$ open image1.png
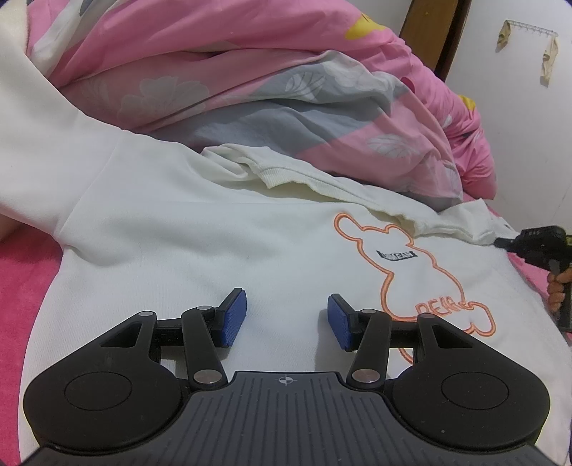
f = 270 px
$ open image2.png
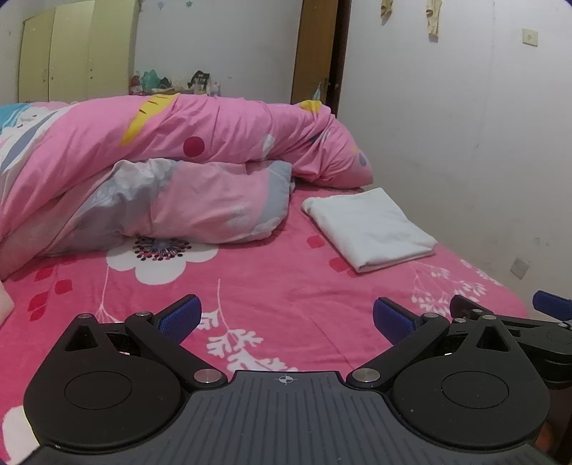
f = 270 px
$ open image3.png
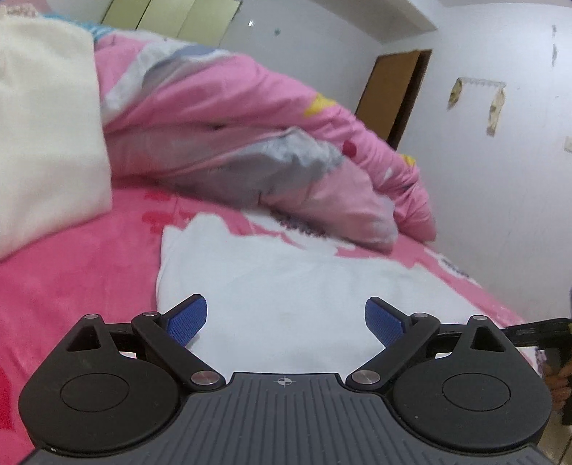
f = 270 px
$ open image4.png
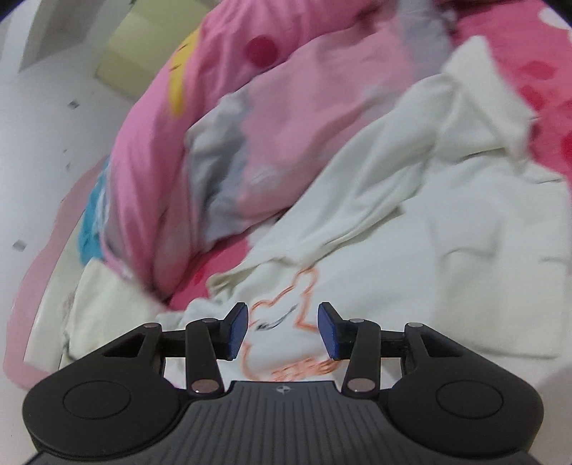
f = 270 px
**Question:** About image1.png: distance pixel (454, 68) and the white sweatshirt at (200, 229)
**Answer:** Straight line: 223.0 cm.

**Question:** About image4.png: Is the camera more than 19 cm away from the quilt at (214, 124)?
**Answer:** yes

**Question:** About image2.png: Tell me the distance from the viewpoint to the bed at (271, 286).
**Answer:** It's roughly 43.9 cm from the lens.

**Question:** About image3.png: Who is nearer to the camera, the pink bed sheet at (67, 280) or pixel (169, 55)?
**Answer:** The pink bed sheet at (67, 280), by the look of it.

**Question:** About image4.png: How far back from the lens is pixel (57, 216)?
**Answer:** About 106.6 cm from the camera.

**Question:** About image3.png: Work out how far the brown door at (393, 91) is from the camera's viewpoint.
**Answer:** About 217.8 cm.

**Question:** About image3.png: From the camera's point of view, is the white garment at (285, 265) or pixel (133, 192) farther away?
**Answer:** Pixel (133, 192) is deeper.

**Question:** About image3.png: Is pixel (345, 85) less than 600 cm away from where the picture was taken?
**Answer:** yes

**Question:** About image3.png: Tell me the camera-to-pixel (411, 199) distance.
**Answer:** Around 87.5 cm.

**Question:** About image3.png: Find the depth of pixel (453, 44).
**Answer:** About 157.1 cm.

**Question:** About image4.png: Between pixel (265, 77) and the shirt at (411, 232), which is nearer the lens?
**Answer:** That would be the shirt at (411, 232).

